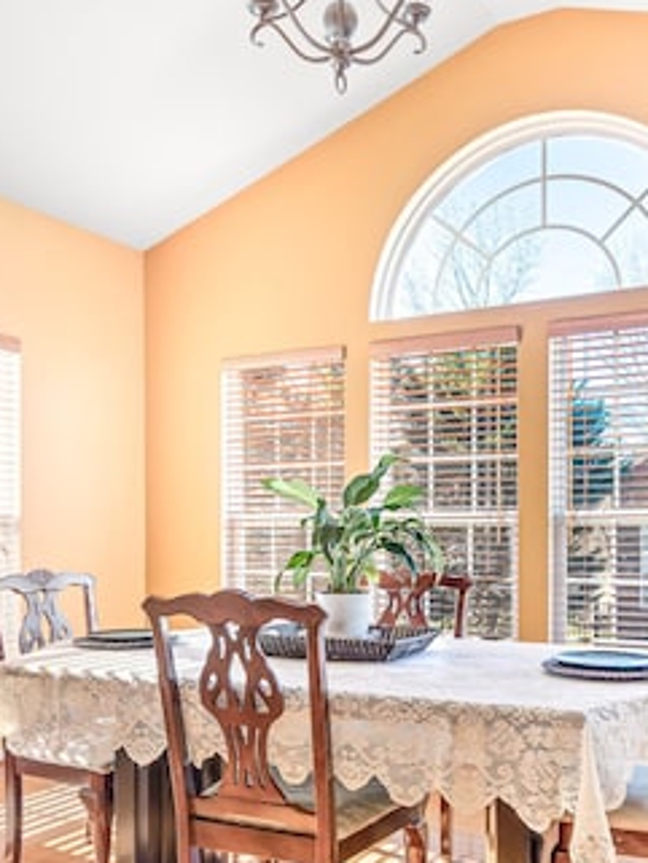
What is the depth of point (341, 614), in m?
2.797
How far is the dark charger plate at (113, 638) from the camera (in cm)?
307.0
